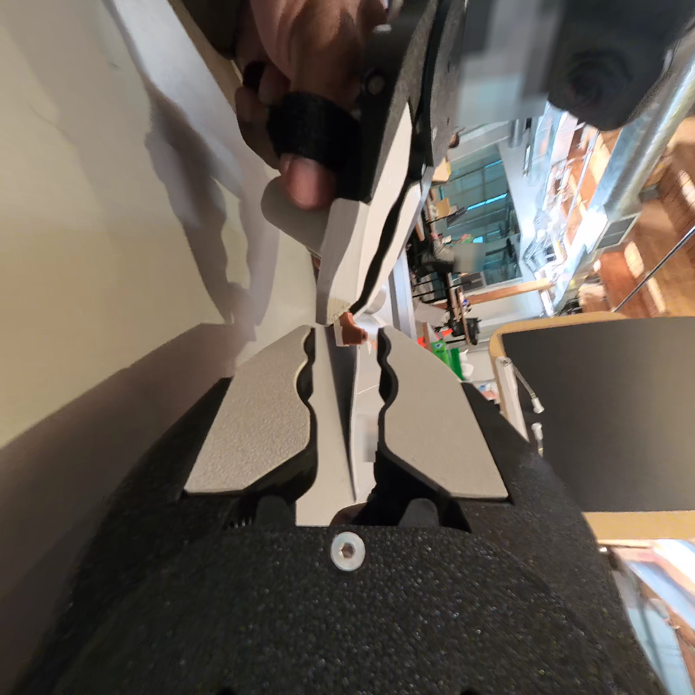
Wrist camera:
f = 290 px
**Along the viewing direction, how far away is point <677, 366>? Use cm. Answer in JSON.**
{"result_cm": 47}

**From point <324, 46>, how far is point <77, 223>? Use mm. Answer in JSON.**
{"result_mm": 115}

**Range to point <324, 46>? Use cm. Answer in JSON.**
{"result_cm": 11}

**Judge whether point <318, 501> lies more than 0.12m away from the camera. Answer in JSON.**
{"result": true}

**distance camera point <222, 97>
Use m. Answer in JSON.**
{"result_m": 0.20}

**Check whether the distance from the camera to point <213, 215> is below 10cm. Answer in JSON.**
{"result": false}

